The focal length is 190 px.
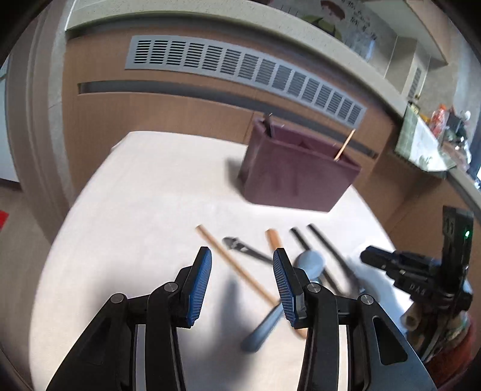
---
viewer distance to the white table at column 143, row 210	203 mm
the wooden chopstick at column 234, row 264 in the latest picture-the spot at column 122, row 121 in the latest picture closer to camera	The wooden chopstick at column 234, row 264 in the latest picture
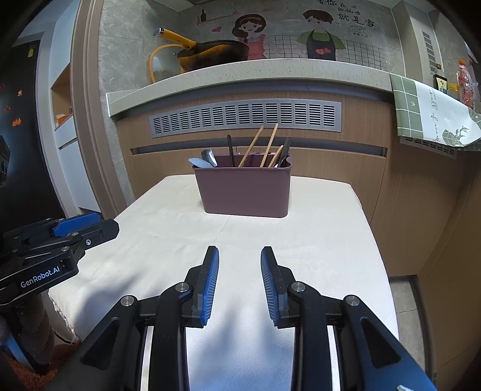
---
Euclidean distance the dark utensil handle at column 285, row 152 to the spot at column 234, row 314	300 mm
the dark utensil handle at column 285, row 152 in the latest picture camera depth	353 mm
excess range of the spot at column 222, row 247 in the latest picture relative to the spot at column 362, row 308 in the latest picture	244 mm
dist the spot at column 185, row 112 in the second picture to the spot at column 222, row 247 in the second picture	421 mm
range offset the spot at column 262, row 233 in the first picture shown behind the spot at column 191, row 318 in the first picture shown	171 mm
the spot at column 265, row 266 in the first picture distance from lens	199 mm
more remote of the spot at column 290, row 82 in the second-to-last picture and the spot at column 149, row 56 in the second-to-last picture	The spot at column 290, row 82 in the second-to-last picture
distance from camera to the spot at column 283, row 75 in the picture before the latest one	317 mm
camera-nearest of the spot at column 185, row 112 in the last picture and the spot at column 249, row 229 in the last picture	The spot at column 249, row 229 in the last picture
